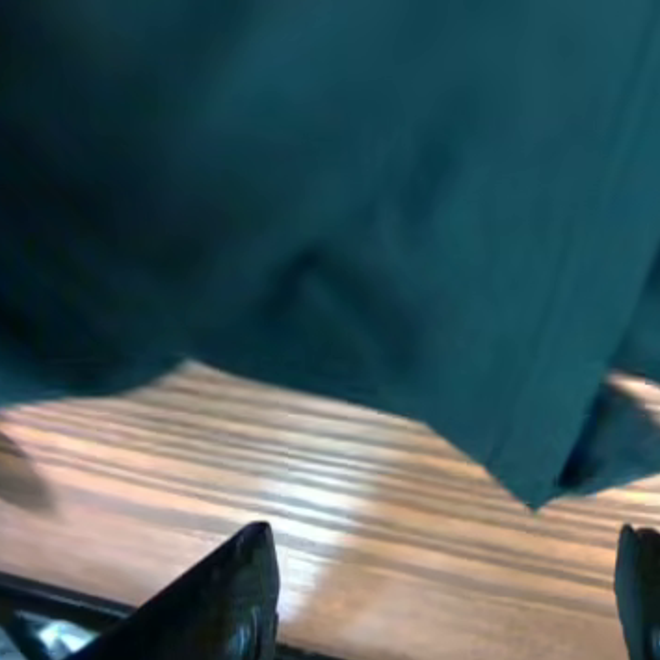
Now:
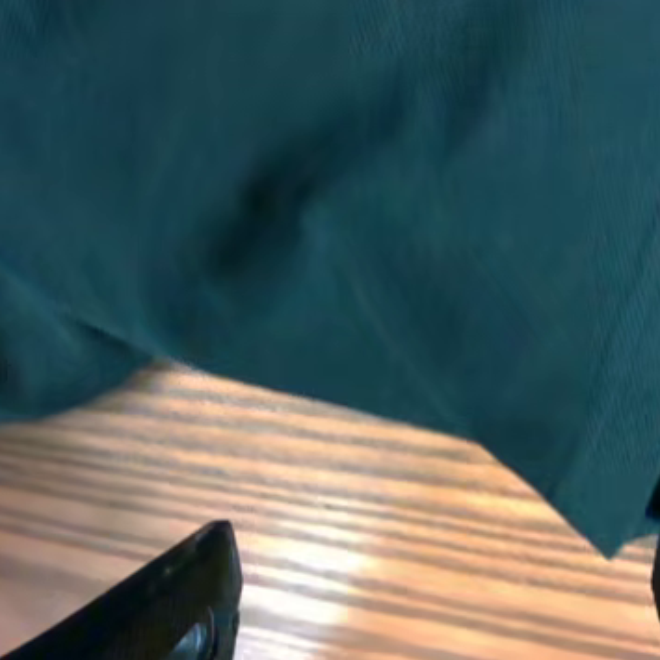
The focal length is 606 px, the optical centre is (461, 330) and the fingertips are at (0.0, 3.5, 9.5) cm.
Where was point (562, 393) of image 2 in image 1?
[496, 396]
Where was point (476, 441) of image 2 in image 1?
[434, 429]
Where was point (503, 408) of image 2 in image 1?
[452, 409]
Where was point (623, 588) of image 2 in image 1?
[553, 528]
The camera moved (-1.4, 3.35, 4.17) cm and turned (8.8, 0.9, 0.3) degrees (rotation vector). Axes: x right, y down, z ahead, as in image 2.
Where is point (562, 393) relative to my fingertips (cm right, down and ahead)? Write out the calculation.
In image 1: (496, 396)
Lens distortion: small
Corrected for the turn = (496, 396) rotated by (-8.8, -0.9, -0.3) degrees = (488, 492)
Parallax in y = 492 - 393 = 99 px
Pixels from centre = 492 - 330 = 162 px
Depth = (focal length · move down - pixels from centre · move ahead) / parallax = (606 · 3.35 - 162 · 4.17) / 99 = (2030.1 - 675.54) / 99 = 1354.56 / 99 = 13.7 cm
Right of the camera = (x - centre x) · depth / focal length = (562 - 461) · 13.7 / 606 = 2.3 cm
Down from the camera = (y - centre y) · depth / focal length = (393 - 330) · 13.7 / 606 = 1.4 cm
Offset = (right, down, depth) - fingertips = (2.3, 1.4, 13.7) - (0.0, 3.5, 9.5) = (2.3, -2.1, 4.2) cm
If I closed now, would that point be between the fingertips? no
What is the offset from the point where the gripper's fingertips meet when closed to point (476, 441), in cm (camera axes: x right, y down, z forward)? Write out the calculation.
In image 1: (434, 429)
Lens distortion: small
Corrected for the turn = (434, 429) rotated by (-8.8, -0.9, -0.3) degrees = (424, 528)
Parallax in y = 528 - 441 = 87 px
Pixels from centre = 528 - 330 = 198 px
Depth = (focal length · move down - pixels from centre · move ahead) / parallax = (606 · 3.35 - 198 · 4.17) / 87 = (2030.1 - 825.66) / 87 = 1204.44 / 87 = 13.8 cm
Right of the camera = (x - centre x) · depth / focal length = (476 - 461) · 13.8 / 606 = 0.3 cm
Down from the camera = (y - centre y) · depth / focal length = (441 - 330) · 13.8 / 606 = 2.5 cm
Offset = (right, down, depth) - fingertips = (0.3, 2.5, 13.8) - (0.0, 3.5, 9.5) = (0.3, -1.0, 4.3) cm
If I closed now, would that point be between the fingertips? no
